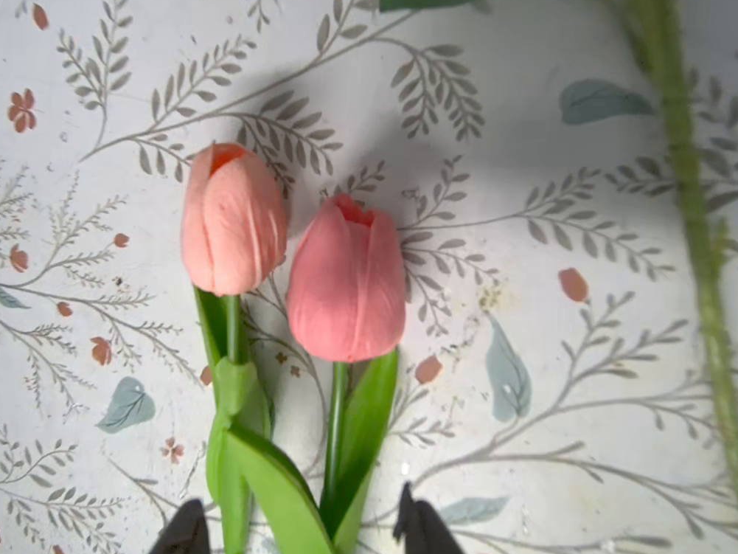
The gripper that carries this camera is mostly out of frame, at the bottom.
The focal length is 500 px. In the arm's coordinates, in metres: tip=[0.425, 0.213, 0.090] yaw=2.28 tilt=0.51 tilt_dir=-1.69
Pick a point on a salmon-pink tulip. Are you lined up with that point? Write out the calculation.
Salmon-pink tulip: pixel (345, 278)
Spot straight below the gripper: (390, 394)
Offset right in the picture ~ -0.007 m
Offset up in the picture ~ 0.040 m
Picture right, in the arm's axes = (cos(yaw), sin(yaw)) = (cos(2.28), sin(2.28)) = (-0.651, 0.759)
Picture up, in the arm's axes = (-sin(yaw), cos(yaw)) = (-0.759, -0.651)
Move = offset right * picture right + offset up * picture up = -0.007 * (-0.651, 0.759) + 0.040 * (-0.759, -0.651) = (-0.026, -0.031) m
Target = tip + move = (0.425, 0.213) + (-0.026, -0.031) = (0.399, 0.182) m
Distance to move = sqrt((-0.026)**2 + (-0.031)**2) = 0.040 m
Lined up (within 0.02 m)? 0.040 >= 0.02, so no
